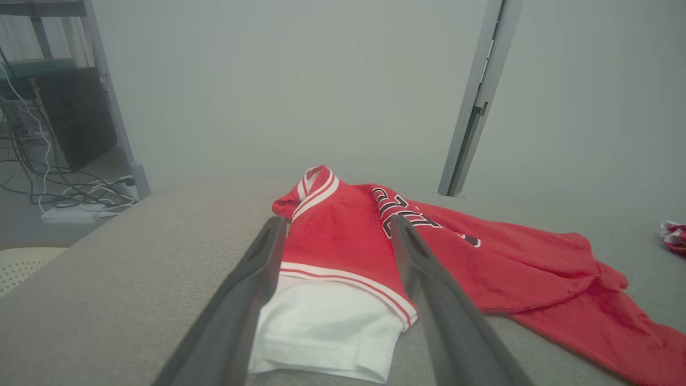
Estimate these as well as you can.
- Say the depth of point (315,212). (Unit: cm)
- Estimated at 29.6 cm.
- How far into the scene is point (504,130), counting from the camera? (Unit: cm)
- Somewhere near 67.3 cm.
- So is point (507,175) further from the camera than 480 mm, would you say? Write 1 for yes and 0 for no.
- 1
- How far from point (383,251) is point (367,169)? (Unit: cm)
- Best guess: 51.0 cm.
